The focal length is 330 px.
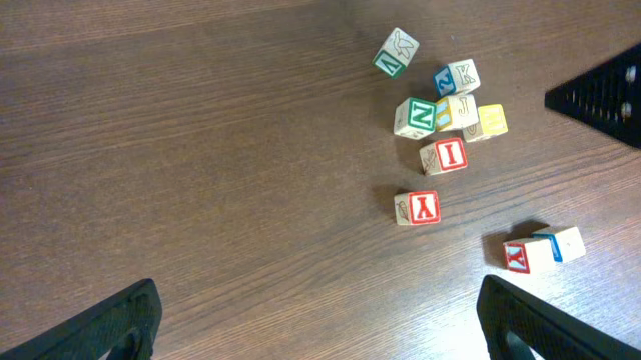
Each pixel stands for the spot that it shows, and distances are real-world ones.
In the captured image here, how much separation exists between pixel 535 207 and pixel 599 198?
0.313 feet

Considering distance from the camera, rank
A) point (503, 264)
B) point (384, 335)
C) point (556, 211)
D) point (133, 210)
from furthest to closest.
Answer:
point (556, 211), point (503, 264), point (384, 335), point (133, 210)

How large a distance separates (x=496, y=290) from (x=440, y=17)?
14.79 inches

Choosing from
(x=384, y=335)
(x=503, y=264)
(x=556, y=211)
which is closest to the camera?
(x=384, y=335)

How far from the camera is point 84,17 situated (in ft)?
0.962

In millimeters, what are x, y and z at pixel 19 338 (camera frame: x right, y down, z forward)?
(-234, 122, 250)

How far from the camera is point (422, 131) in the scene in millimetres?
320

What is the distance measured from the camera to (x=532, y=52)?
39.9 cm

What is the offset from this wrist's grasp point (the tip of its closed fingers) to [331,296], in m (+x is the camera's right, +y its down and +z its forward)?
(0.010, 0.075, 0.209)

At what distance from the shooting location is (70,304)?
0.260 metres

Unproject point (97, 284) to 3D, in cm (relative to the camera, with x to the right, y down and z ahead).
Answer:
(-18.5, 8.6, 26.6)

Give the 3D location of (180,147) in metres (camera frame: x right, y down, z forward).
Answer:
(-0.128, -0.030, 0.295)

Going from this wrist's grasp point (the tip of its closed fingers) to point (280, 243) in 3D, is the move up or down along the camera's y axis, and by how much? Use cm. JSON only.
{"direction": "down", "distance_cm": 2.5}

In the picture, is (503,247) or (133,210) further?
(503,247)

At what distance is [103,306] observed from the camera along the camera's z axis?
0.240 feet

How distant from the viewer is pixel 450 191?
347 mm

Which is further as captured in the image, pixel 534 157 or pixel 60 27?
pixel 534 157

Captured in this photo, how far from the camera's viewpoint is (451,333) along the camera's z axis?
325 millimetres

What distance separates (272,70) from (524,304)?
30.0 centimetres

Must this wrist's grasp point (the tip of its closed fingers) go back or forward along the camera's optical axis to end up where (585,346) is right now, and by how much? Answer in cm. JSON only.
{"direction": "back", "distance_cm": 3.4}

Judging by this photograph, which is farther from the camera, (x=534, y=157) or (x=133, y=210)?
(x=534, y=157)

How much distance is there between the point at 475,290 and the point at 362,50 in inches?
11.04

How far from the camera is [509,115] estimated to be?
14.87 inches

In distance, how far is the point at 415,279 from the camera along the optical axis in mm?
325

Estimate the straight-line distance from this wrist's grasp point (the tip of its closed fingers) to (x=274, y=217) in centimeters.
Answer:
21.3

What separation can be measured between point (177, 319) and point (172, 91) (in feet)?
0.668

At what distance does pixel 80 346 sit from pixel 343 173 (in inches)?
10.72
